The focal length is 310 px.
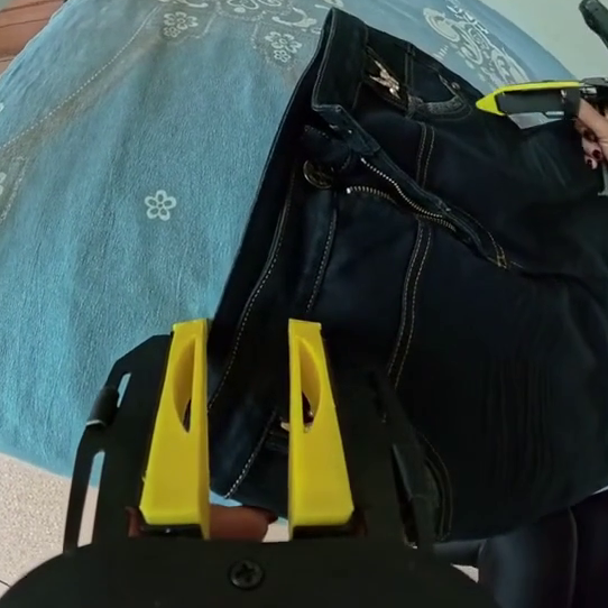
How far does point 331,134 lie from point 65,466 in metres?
0.281

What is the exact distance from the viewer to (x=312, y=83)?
20.3 centimetres

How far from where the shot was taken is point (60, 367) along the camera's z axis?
146 mm

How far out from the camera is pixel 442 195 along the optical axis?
22.7cm

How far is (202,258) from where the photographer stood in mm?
187

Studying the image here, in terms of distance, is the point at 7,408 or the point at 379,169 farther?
the point at 379,169

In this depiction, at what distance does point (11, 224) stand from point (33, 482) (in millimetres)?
745

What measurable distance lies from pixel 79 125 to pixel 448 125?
320mm

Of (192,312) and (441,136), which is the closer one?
(192,312)

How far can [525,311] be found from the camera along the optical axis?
9.15 inches

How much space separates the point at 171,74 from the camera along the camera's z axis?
21.1 centimetres

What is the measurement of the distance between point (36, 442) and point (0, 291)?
102mm

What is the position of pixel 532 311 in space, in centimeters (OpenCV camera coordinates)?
(19.7, 0.2, 23.6)

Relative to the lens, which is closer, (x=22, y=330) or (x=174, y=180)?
(x=22, y=330)

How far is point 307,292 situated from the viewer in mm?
179

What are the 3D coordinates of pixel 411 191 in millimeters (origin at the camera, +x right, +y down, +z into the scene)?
(78, -80, 215)

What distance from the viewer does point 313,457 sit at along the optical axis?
0.072 m

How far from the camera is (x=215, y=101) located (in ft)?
0.711

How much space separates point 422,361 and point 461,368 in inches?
1.40

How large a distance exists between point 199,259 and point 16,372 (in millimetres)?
139

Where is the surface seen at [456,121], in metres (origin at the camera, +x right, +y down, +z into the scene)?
(0.157, -0.182, 0.274)
